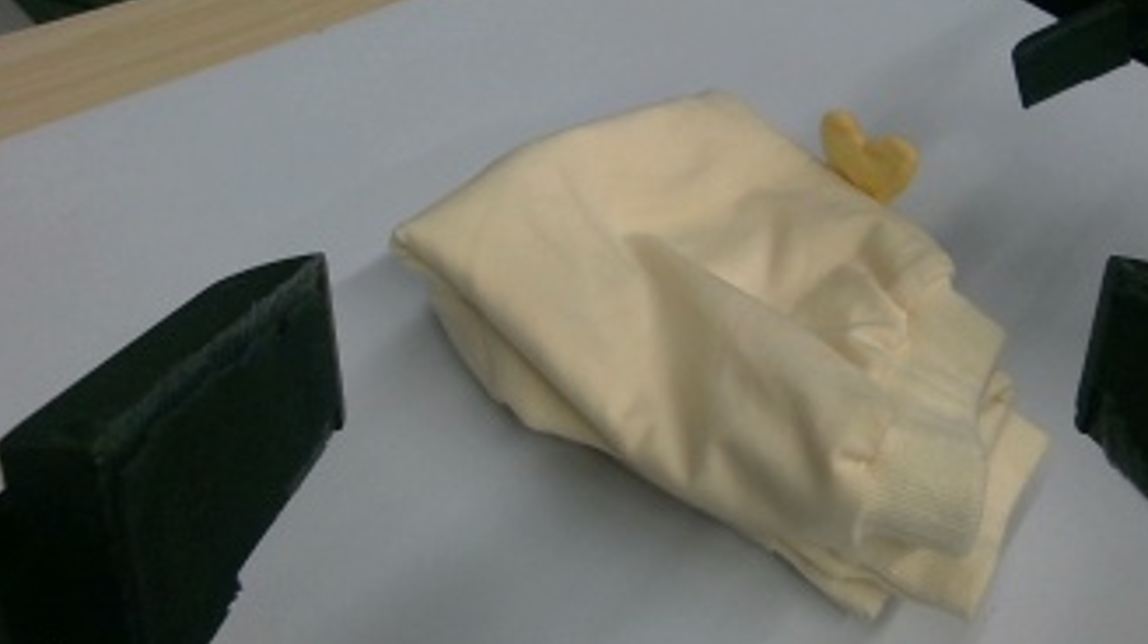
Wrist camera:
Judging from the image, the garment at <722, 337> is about 208 mm long.
